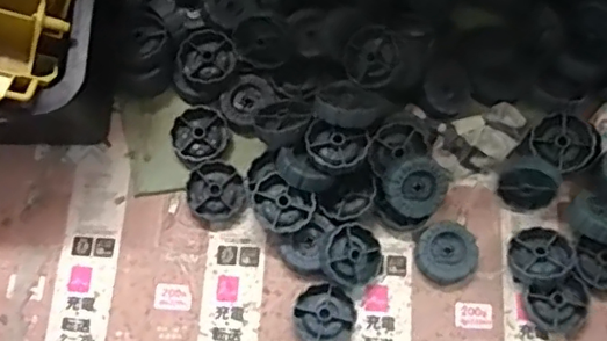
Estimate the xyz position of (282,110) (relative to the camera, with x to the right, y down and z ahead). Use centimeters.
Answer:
(-1.4, -3.9, 43.5)

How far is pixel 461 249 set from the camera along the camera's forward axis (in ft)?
1.38

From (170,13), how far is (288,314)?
216 millimetres

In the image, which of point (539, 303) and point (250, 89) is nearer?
point (539, 303)

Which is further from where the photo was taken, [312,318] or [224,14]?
[224,14]

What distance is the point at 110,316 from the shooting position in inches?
16.52

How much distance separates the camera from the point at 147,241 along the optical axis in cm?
43.4

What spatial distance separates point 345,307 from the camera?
0.41m

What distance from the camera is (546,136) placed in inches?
17.04

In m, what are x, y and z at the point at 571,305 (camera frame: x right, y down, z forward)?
(0.167, 0.084, 0.410)

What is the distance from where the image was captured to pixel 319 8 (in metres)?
0.45

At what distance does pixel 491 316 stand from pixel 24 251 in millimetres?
305

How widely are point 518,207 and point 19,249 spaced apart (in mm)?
329

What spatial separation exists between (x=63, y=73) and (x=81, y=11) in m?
0.04

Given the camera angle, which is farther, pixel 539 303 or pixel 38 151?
pixel 38 151

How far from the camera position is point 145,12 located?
451 mm

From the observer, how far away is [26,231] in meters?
0.44

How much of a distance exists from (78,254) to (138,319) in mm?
60

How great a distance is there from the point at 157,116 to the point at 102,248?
98mm

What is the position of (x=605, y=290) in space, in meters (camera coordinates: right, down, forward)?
(0.191, 0.076, 0.416)

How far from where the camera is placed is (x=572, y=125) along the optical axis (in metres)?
0.43
